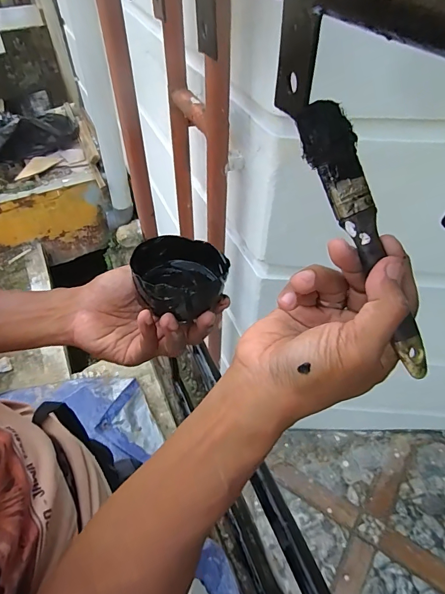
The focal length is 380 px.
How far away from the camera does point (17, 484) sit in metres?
0.325

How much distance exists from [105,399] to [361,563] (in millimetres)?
967

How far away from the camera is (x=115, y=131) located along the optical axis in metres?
2.125

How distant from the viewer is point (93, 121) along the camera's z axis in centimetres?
216.7

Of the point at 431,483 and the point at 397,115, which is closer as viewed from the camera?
the point at 397,115

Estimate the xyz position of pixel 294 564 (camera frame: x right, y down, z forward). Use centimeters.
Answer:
(10.9, 40.7, 60.7)

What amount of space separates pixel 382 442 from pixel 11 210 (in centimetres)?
194.6

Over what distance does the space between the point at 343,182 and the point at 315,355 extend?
100 mm

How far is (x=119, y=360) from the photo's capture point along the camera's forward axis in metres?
0.342

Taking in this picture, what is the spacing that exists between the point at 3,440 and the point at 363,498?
117.1 cm

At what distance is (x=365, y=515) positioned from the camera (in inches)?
46.41

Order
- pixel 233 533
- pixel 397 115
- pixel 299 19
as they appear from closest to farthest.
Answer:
pixel 299 19 < pixel 397 115 < pixel 233 533

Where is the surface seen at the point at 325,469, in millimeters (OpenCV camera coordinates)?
(331, 553, 1266)

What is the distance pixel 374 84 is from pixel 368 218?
15.17 inches

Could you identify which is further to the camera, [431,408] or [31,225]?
[31,225]

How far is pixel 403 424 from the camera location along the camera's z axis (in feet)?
4.157

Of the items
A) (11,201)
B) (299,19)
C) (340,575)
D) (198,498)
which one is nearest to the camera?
(299,19)

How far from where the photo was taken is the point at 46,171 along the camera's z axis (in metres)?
2.031

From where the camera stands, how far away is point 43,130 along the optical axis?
205.7 centimetres

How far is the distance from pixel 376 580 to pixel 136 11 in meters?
1.608

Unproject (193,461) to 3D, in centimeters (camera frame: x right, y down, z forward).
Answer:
(-1.9, 10.5, 24.8)

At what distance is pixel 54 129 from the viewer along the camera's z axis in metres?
2.105

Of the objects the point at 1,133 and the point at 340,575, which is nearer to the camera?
the point at 340,575
